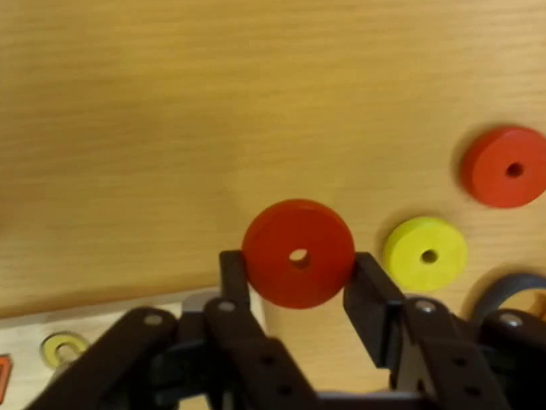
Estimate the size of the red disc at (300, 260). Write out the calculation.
Physical span ≈ 3.6 cm
Edge pixels: (287, 200), (311, 307)
Apparent span = sqrt((311 - 287)^2 + (307 - 200)^2) = 110 px
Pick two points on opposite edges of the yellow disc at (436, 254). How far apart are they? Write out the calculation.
Physical span ≈ 3.7 cm
Edge pixels: (384, 254), (466, 254)
Apparent span = 466 - 384 = 82 px
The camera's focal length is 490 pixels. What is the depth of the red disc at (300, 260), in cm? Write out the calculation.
Depth = focal length * physical span / apparent span = 490 * 3.6 / 110 = 16.0 cm
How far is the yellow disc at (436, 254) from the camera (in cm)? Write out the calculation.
Depth = focal length * physical span / apparent span = 490 * 3.7 / 82 = 22.1 cm
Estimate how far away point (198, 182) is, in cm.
23.2
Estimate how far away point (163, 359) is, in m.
0.11
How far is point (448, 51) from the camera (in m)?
0.20
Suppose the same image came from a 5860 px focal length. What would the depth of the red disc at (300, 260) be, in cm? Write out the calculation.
Depth = focal length * physical span / apparent span = 5860 * 3.6 / 110 = 191.8 cm
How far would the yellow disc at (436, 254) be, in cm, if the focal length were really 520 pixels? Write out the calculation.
Depth = focal length * physical span / apparent span = 520 * 3.7 / 82 = 23.5 cm
